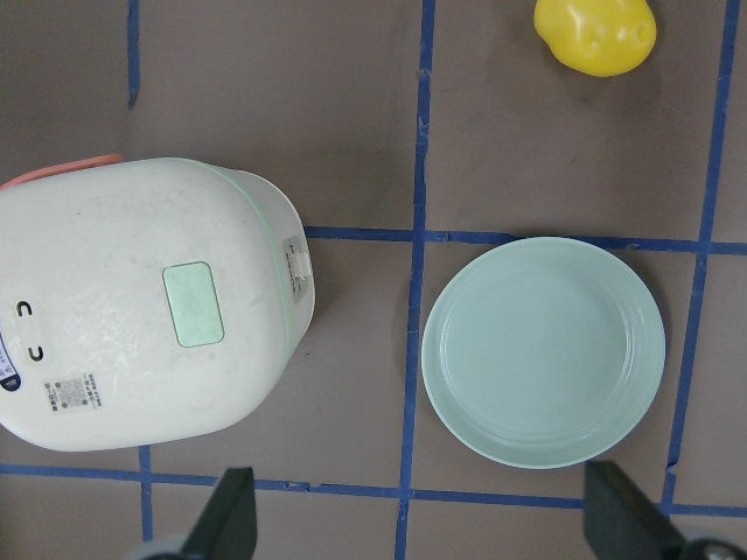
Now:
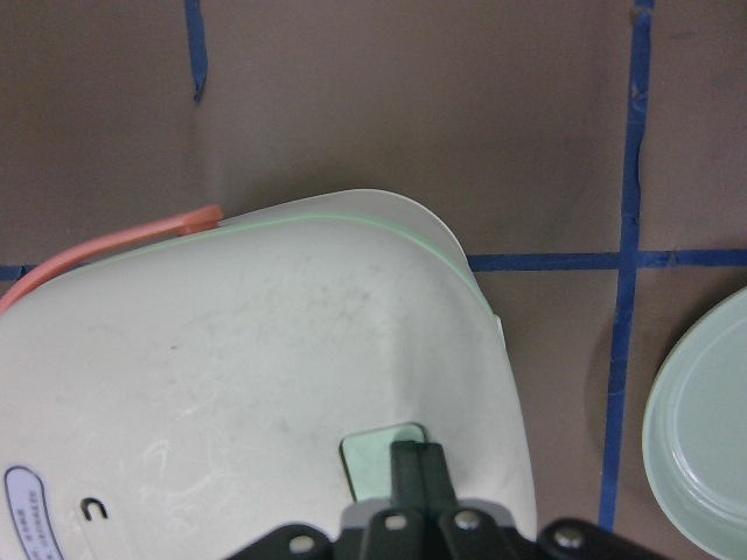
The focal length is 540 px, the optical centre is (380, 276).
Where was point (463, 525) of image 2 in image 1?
on the gripper
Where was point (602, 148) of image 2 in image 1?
[400, 159]
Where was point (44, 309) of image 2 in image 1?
[10, 194]
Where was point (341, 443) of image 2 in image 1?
[163, 271]
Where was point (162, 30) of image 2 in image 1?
[110, 57]
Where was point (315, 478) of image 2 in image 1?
[148, 290]
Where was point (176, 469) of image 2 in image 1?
[73, 283]
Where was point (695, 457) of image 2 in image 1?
[464, 380]
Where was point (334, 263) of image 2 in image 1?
[167, 175]
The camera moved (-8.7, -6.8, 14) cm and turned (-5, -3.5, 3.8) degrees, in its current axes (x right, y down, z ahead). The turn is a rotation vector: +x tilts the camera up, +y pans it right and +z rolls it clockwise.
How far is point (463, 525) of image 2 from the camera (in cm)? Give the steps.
Match in image 1: it moves with the camera, so can't triangulate
Depth ≈ 11.2 cm
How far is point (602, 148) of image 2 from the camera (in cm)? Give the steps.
Match in image 1: (400, 159)
Lens distortion: small
Without the rotation = (400, 159) rotated by (5, 3.5, -3.8) degrees = (424, 106)
Shift in x = 424 - 602 = -178 px
Pixels from centre = 424 - 380 = 44 px
Depth = (focal length * move right - pixels from centre * move ahead) / shift = (540 * (-8.7) - 44 * 14) / (-178) = (-4698 - 616) / (-178) = -5314 / (-178) = 29.9 cm
